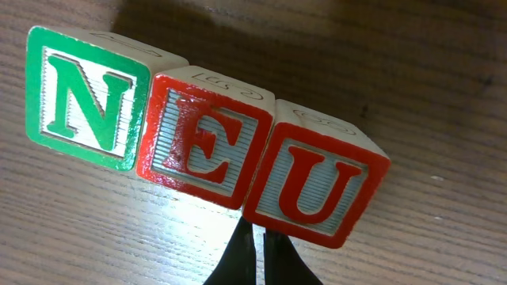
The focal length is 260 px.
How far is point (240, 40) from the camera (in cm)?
8.3
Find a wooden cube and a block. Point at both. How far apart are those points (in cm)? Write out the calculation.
Wooden cube: pixel (210, 115), depth ≈ 6.1 cm
Block: pixel (325, 165), depth ≈ 6.3 cm
Gap in the image plane ≈ 3.0 cm
Depth gap = 6.3 - 6.1 = 0.2 cm
Total distance = √(gap in the image plane² + depth gap²) = √(3.0² + 0.2²) = 3.0 cm
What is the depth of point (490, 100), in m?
0.083
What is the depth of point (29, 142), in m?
0.102
